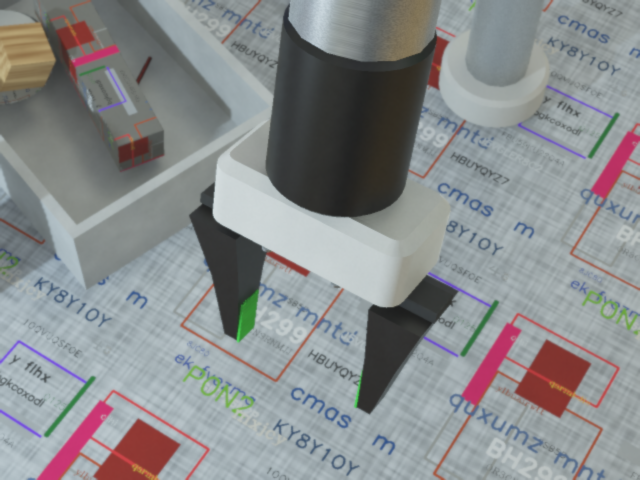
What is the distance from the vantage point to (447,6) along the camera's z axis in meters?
1.175

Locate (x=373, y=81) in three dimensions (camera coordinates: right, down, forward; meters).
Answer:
(0.019, -0.056, 0.450)

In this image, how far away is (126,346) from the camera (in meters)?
0.977

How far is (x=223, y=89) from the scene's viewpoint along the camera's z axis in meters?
1.072

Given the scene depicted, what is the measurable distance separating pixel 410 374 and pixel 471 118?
249mm

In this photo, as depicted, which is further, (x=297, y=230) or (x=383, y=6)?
(x=297, y=230)

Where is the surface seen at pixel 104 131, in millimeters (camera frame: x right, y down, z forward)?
(-177, -89, 1042)

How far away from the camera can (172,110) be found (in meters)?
1.098

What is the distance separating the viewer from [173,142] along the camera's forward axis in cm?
107.9

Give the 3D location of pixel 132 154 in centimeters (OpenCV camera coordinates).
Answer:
(-15.3, -7.0, 103.5)

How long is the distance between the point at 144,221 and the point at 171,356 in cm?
10.7

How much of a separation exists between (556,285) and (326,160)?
57.7 centimetres

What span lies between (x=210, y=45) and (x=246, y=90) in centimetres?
5.0

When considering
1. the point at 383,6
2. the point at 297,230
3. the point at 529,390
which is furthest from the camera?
the point at 529,390

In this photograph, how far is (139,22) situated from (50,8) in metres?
0.094

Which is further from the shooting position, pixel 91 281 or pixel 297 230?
pixel 91 281

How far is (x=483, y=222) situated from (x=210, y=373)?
26.0 cm

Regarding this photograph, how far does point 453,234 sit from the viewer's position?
1.040 meters

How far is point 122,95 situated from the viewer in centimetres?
104.1

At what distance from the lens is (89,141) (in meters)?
1.078

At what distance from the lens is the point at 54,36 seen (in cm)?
108.4

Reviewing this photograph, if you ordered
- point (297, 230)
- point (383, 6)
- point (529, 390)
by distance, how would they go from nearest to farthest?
1. point (383, 6)
2. point (297, 230)
3. point (529, 390)
